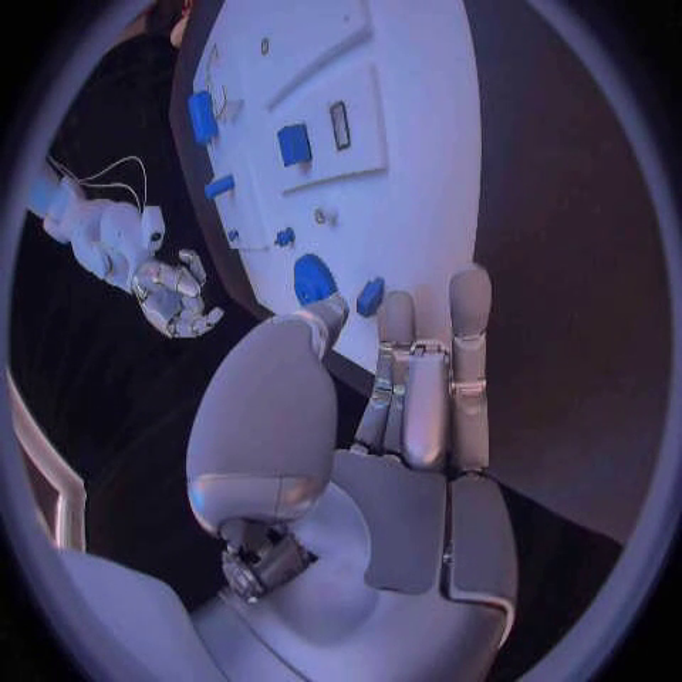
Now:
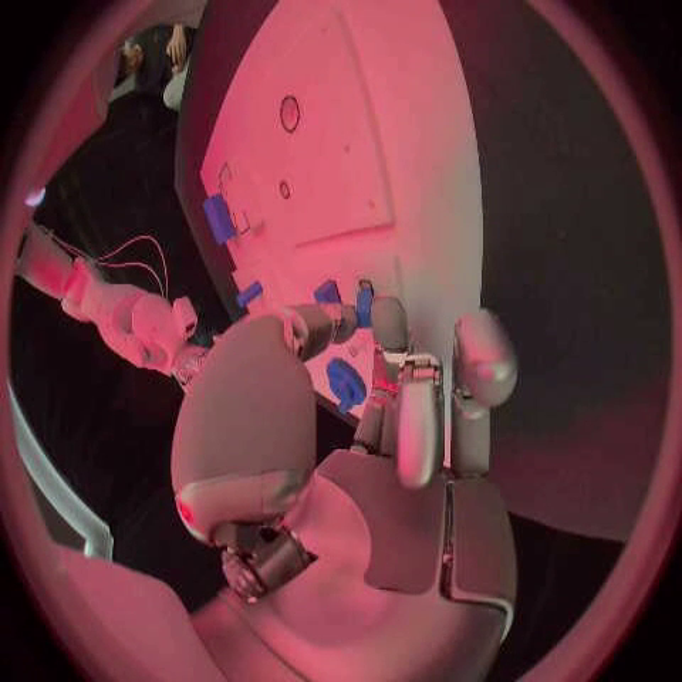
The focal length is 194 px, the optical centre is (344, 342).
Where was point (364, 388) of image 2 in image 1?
[335, 291]
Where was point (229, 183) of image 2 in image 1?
[215, 69]
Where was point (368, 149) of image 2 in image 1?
out of view
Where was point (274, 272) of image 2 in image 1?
[248, 155]
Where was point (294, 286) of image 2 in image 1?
[265, 162]
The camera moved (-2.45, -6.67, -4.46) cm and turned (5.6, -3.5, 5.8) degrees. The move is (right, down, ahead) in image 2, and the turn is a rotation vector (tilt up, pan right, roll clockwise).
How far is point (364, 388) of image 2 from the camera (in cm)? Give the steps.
Same point in image 1: (335, 291)
Lens distortion: too large to triangulate
Depth by eye ≈ 23.6 cm
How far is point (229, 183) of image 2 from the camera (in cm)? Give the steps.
Same point in image 1: (215, 69)
Lens distortion: too large to triangulate
Depth by eye ≈ 16.9 cm
